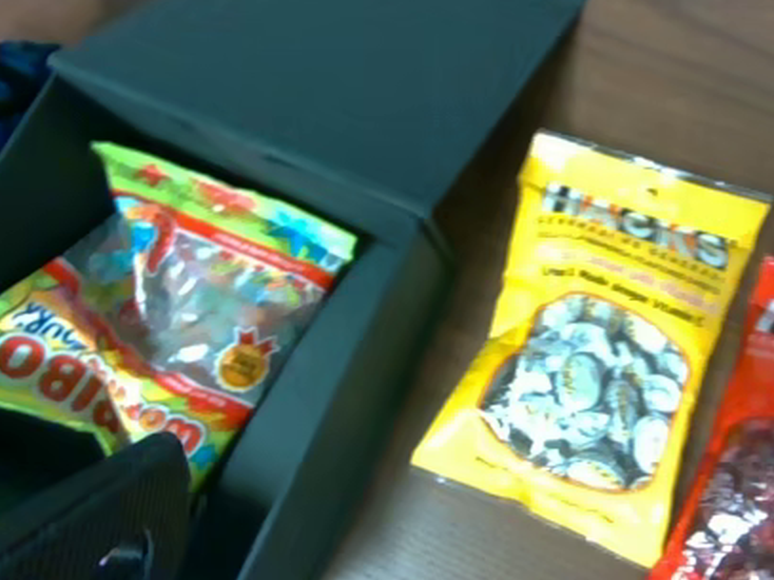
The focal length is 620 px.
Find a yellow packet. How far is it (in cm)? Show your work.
Position in the image: (558, 430)
Edges: (534, 513), (645, 161)
Apparent size = √((645 − 534)² + (513 − 161)²) = 369 px
Physical size ≈ 16.7 cm
Distance = focal length × physical size / apparent size = 620 × 16.7 / 369 = 28.1 cm
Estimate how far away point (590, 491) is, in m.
0.257
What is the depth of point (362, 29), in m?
0.314
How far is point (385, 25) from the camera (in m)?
0.318
